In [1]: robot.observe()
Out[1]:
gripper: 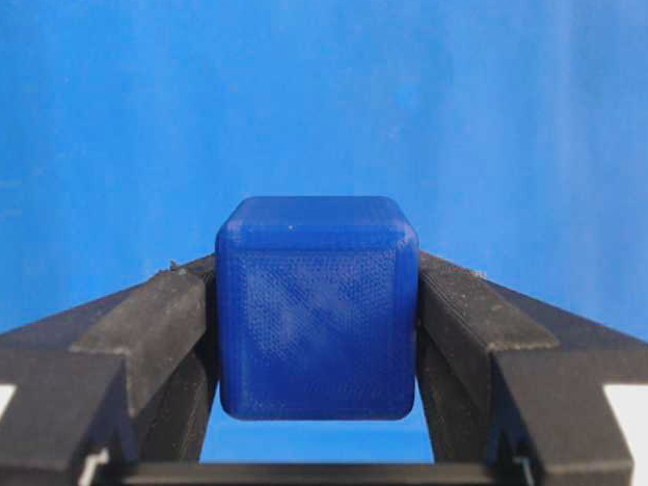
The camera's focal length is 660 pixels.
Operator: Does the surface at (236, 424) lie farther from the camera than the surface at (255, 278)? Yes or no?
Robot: yes
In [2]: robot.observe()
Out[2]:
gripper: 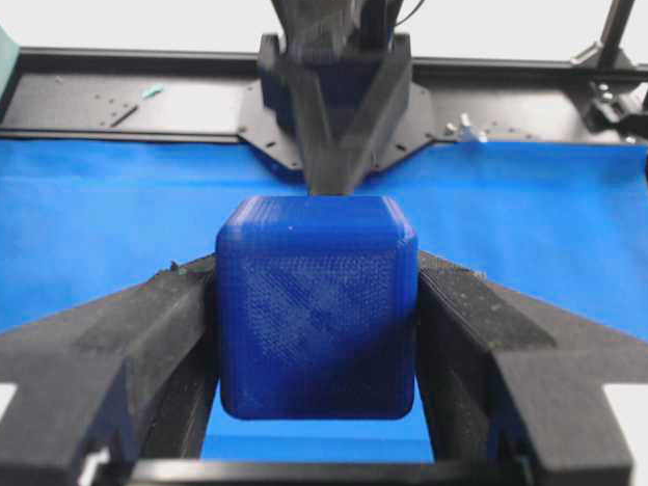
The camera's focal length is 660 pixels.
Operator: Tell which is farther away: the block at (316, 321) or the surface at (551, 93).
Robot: Out of the block at (316, 321) and the surface at (551, 93), the one further from the camera is the surface at (551, 93).
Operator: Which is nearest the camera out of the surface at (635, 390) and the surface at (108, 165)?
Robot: Of the surface at (635, 390) and the surface at (108, 165), the lower depth value goes to the surface at (635, 390).
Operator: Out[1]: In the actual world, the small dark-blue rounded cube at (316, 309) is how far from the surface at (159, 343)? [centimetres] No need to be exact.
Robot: The distance of the small dark-blue rounded cube at (316, 309) from the surface at (159, 343) is about 3 cm.
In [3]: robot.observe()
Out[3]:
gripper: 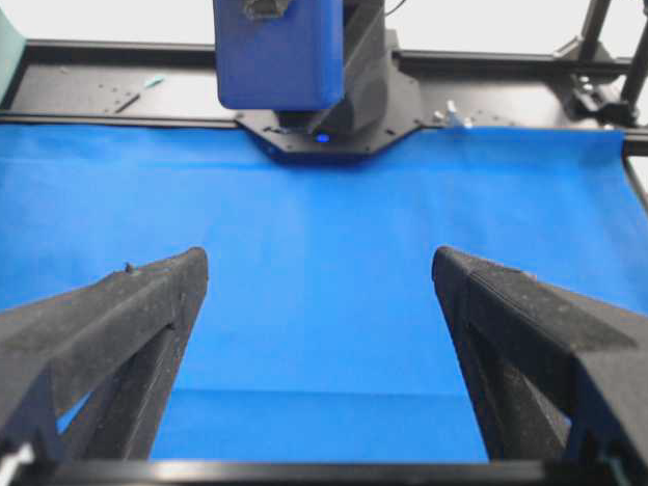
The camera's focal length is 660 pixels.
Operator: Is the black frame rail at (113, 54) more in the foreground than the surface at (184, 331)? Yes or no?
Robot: no
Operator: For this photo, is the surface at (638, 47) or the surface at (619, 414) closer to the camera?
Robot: Looking at the surface at (638, 47) and the surface at (619, 414), what sits nearer the lens is the surface at (619, 414).
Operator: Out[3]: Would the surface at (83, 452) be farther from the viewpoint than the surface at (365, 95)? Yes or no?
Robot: no
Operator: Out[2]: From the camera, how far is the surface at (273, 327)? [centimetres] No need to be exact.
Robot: The estimated depth of the surface at (273, 327) from the camera is 11 cm.
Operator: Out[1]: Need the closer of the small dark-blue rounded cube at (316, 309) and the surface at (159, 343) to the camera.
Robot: When the small dark-blue rounded cube at (316, 309) and the surface at (159, 343) are compared by distance to the camera, the closer is the surface at (159, 343).
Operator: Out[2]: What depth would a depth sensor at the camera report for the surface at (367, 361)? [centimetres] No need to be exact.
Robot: From the lens, the surface at (367, 361) is about 11 cm away.
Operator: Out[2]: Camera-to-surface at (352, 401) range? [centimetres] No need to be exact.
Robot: The surface at (352, 401) is at a depth of 11 cm.
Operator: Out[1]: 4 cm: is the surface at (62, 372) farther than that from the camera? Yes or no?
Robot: yes
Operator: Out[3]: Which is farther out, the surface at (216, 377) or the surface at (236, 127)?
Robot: Between the surface at (216, 377) and the surface at (236, 127), the one lying at greater depth is the surface at (236, 127).
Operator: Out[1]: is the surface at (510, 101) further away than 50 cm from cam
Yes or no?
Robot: no
